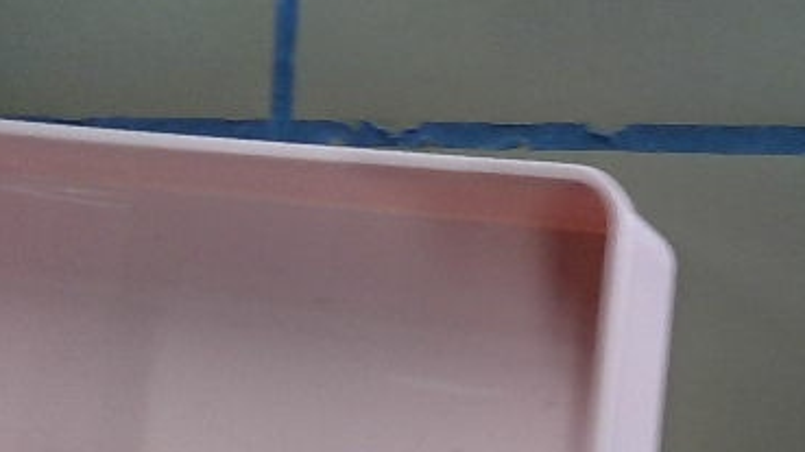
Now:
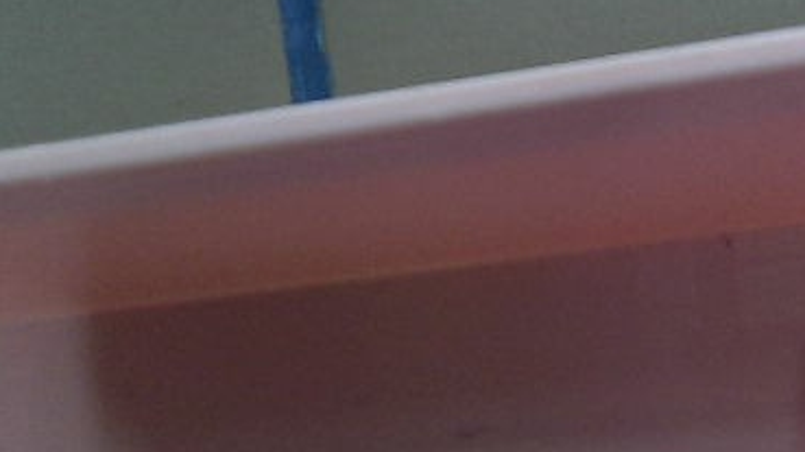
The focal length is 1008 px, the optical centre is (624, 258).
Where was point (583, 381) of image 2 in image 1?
[439, 300]
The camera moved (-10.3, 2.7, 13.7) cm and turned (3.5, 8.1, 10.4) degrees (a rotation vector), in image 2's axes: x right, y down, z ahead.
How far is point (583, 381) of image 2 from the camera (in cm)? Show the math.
Same point in image 1: (439, 300)
Lens distortion: small
Without the rotation = (439, 300) rotated by (-3.5, -8.1, -10.4) degrees = (303, 412)
Parallax in x = 303 - 583 = -280 px
Pixels from centre = 303 - 624 = -321 px
Depth = (focal length · move right - pixels from centre · move ahead) / parallax = (1008 · (-10.3) - (-321) · 13.7) / (-280) = (-10382.4 - (-4397.7)) / (-280) = -5984.7 / (-280) = 21.4 cm
